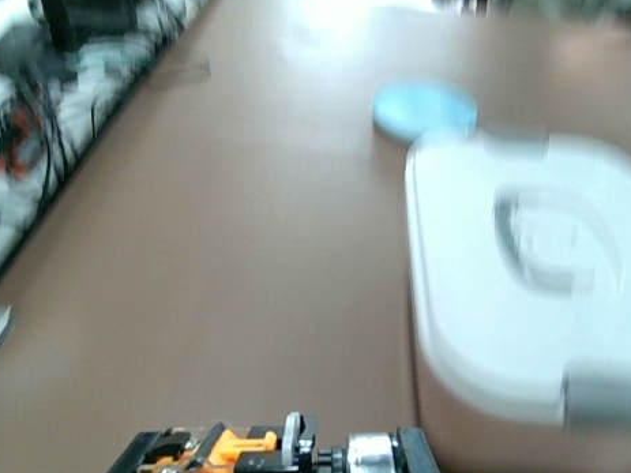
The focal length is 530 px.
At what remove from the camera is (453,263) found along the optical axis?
41.7cm

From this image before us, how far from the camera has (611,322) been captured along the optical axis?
37.9 centimetres

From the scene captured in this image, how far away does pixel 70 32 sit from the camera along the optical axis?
3.295 feet

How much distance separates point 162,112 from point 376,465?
33.54 inches

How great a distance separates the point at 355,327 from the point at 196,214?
26.7cm

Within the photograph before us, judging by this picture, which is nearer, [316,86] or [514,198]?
[514,198]

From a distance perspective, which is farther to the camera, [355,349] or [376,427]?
[355,349]

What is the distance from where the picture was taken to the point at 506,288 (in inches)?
15.73

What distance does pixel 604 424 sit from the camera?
327 mm

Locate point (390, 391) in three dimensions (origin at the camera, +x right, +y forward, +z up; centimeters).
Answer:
(7.2, 50.6, -15.0)

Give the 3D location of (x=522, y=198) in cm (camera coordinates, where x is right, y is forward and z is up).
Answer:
(19.2, 49.1, 3.5)

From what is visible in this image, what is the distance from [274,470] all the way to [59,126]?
0.81 meters

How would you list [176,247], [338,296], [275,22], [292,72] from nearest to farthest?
[338,296], [176,247], [292,72], [275,22]

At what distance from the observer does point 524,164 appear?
0.54m

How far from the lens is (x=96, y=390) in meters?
0.48

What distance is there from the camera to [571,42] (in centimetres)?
130.4

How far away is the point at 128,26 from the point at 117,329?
2.628 ft

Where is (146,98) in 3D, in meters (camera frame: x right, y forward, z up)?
(-0.295, 0.926, 0.240)

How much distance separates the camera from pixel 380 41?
47.76 inches

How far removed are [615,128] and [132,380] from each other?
92.7cm

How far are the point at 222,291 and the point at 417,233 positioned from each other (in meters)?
0.25

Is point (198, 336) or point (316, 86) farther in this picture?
point (316, 86)

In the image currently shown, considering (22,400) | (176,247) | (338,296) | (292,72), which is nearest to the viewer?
(22,400)
